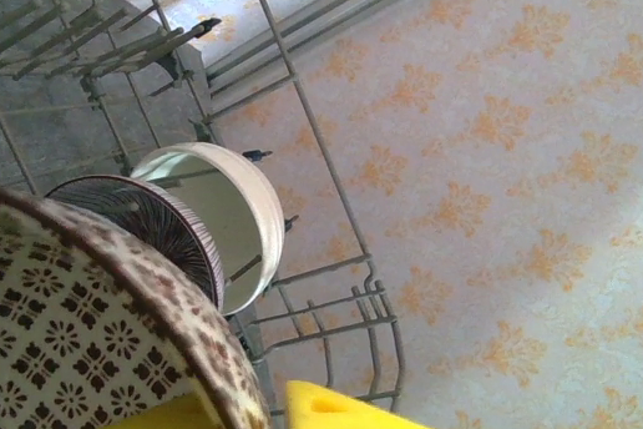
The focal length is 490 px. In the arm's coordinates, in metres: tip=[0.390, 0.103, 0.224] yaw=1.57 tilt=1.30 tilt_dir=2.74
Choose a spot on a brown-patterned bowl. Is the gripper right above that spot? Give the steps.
Brown-patterned bowl: at (24, 326)
Going straight down, the gripper lands: left of the picture
Gap right in the picture ≈ -0.026 m (measured parallel to the ground, though from here the point appears right of the landing spot)
Gap up in the picture ≈ 0.020 m
Picture right, in the arm's axes = (cos(yaw), sin(yaw)) = (cos(1.57), sin(1.57)) = (0.001, 1.000)
Picture up, in the arm's axes = (-sin(yaw), cos(yaw)) = (-1.000, 0.001)
Move = gap right * picture right + gap up * picture up = -0.026 * (0.001, 1.000) + 0.020 * (-1.000, 0.001) = (-0.020, -0.026) m
New position = tip + move = (0.390, 0.103) + (-0.020, -0.026) = (0.370, 0.077) m
Length of the move = sqrt((-0.020)^2 + (-0.026)^2) = 0.033 m
Lined up (within 0.02 m)? 0.033 >= 0.02, so no
